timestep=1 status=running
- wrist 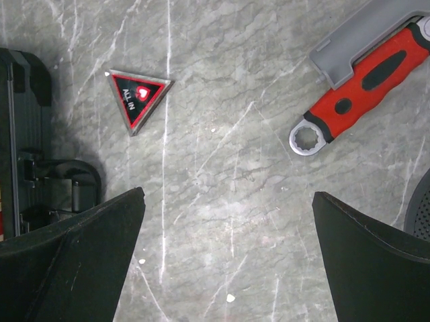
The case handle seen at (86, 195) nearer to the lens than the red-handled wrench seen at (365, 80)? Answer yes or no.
no
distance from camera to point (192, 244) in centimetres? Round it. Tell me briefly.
Point (192, 244) sits about 31 cm away.
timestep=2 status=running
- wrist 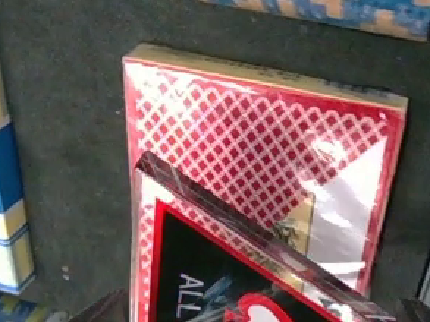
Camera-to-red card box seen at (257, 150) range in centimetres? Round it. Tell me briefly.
I'd estimate 15 cm.
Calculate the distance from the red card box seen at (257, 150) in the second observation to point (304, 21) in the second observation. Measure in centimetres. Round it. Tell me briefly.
They're about 3 cm apart.
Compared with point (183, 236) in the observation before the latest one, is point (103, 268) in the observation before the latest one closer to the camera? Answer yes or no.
yes
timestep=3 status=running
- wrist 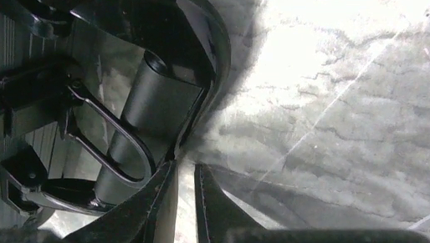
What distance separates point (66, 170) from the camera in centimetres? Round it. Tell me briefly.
Close to 20 cm.
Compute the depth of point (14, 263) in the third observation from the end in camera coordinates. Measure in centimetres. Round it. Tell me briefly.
Roughly 7 cm from the viewpoint.
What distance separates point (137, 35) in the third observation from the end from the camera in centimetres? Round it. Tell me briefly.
Close to 28 cm.
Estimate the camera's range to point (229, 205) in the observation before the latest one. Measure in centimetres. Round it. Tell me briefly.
15 cm.
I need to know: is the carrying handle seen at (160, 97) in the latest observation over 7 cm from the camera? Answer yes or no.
yes
